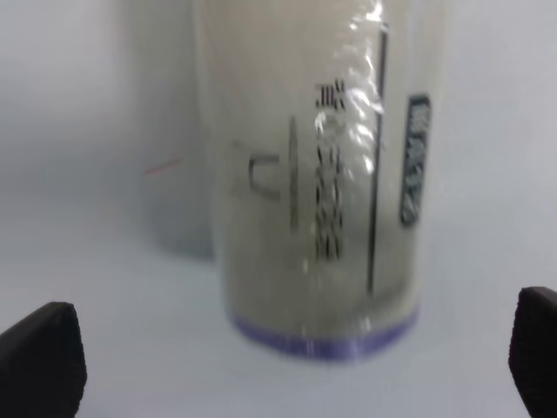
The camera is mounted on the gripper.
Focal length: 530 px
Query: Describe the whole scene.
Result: A blurry, pale cylindrical object with dark printed markings and a purple band at its lower end is seen against a light grey surface. A grey shadowy area with a small reddish line lies to its left. Two black gripper tips show at the lower left and right edges of the photo.
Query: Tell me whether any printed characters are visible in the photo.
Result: Yes, there are.
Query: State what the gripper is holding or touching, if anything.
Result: Nothing
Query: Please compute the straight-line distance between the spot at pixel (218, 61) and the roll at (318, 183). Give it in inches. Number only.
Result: 1.5
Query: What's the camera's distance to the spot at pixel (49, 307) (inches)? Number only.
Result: 4.4
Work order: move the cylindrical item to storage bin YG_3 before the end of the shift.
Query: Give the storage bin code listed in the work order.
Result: YG_3
